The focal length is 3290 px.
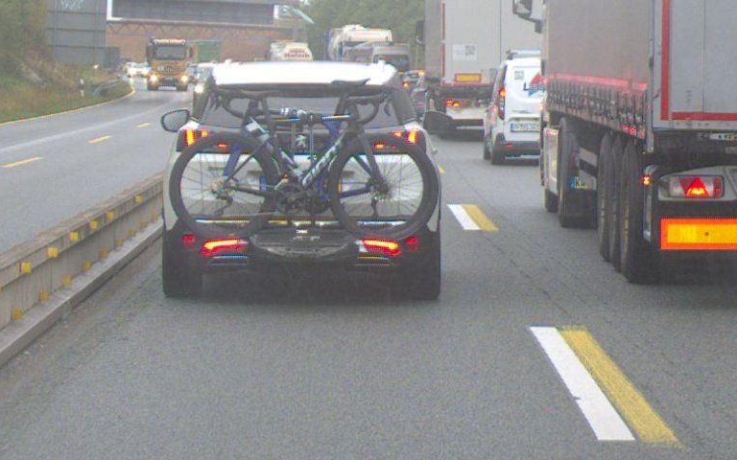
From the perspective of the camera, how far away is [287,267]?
20.1 metres

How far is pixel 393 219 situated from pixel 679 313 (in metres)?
1.88

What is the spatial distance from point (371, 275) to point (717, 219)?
222 centimetres

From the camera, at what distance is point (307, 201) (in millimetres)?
19977

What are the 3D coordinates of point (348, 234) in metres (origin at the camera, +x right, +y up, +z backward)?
(-0.12, -0.03, -20.06)

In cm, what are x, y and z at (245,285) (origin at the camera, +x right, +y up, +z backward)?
(-74, -33, -1991)

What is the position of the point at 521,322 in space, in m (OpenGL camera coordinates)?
(0.93, -0.56, -20.11)

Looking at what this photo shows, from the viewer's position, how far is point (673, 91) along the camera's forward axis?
2076 cm

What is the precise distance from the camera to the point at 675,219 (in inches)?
797

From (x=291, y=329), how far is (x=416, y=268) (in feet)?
3.62

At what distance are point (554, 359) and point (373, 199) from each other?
314cm

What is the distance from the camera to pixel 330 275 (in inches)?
801

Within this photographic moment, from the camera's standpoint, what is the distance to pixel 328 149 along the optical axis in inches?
808

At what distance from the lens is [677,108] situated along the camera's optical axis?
20685mm

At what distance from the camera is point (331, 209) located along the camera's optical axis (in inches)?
783

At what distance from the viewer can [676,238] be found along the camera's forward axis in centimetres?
2068
